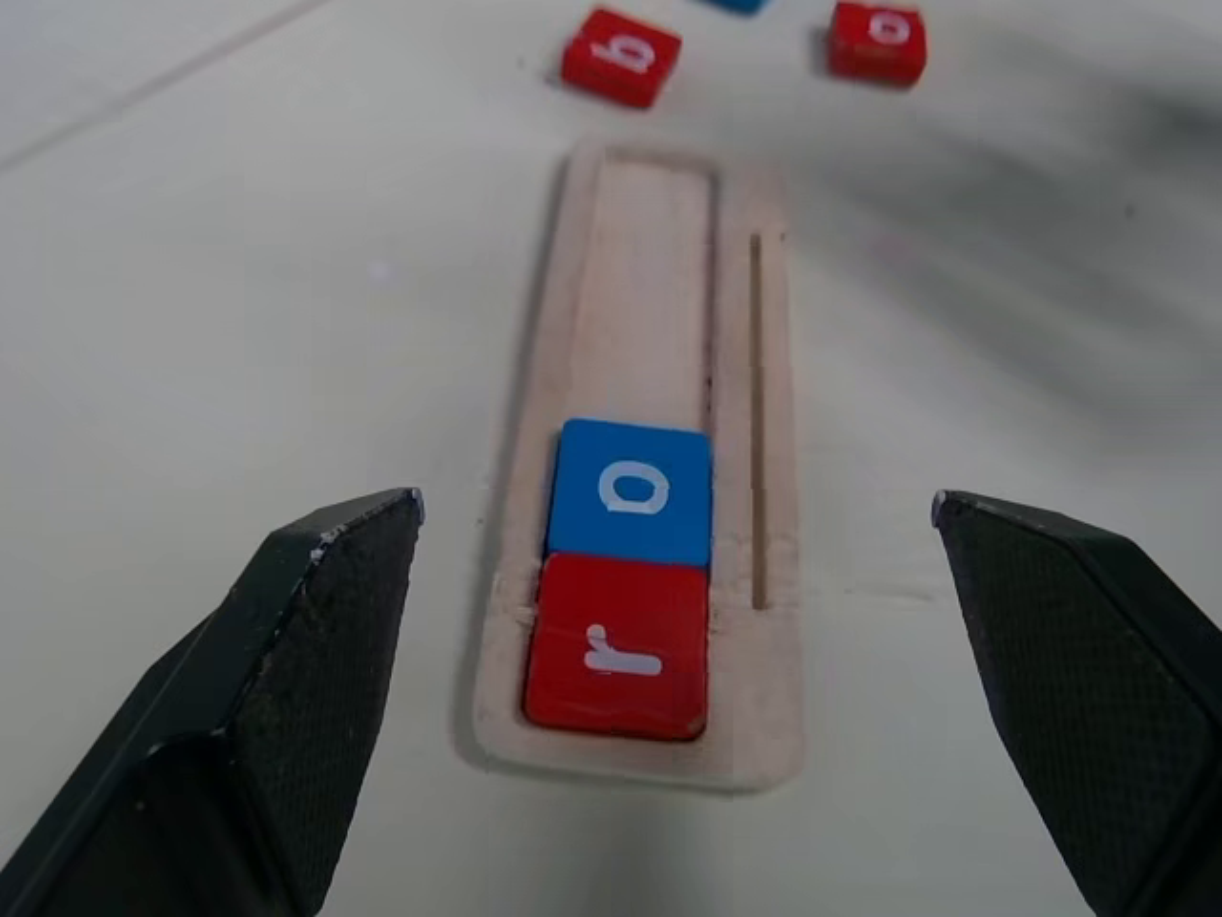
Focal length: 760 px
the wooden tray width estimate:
2 inches
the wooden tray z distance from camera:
7 inches
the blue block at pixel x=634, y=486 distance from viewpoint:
6 inches
